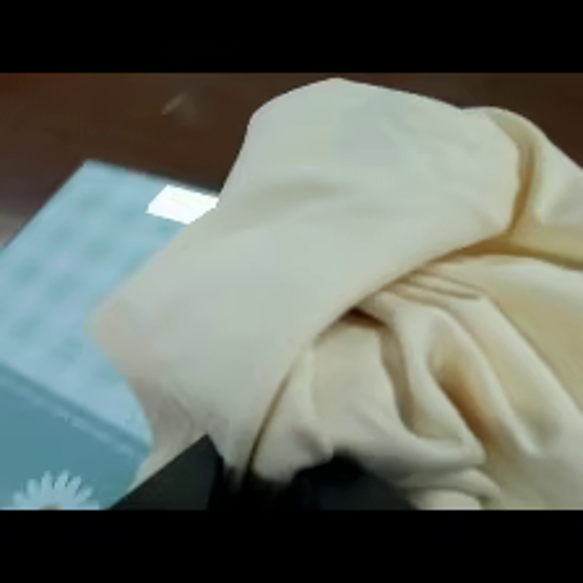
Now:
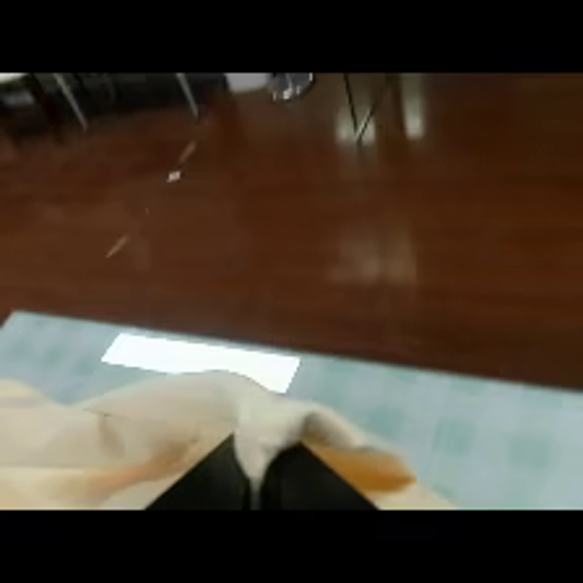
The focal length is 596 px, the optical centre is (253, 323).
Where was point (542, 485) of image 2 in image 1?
out of view
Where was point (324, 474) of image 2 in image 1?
on the gripper
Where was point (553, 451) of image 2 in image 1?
out of view
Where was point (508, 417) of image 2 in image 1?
out of view
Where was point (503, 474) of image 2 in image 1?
out of view
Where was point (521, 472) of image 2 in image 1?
out of view
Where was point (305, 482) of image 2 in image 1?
on the gripper
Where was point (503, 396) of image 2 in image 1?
out of view
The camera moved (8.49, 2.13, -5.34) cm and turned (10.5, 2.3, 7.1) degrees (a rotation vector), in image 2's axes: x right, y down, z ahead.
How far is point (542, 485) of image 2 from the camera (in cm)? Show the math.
Same point in image 1: out of view, so can't triangulate
Depth ≈ 57.5 cm
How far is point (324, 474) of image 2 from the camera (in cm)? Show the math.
Same point in image 1: it moves with the camera, so can't triangulate
Depth ≈ 15.1 cm
